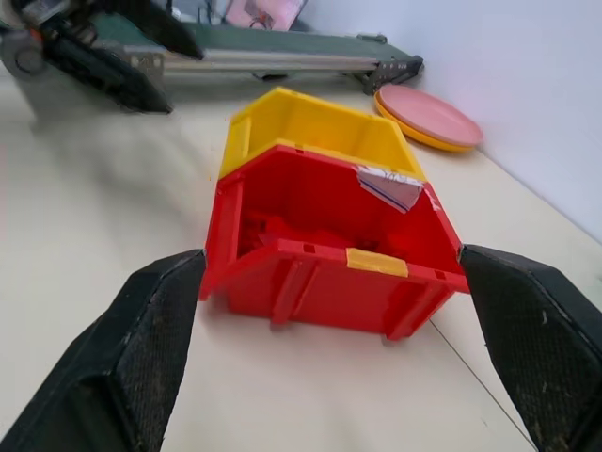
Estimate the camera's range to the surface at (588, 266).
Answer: 0.482m.
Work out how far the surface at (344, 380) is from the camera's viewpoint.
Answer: 0.242m.
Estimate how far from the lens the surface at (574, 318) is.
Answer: 0.064m.
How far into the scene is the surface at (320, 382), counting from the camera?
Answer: 0.236m.
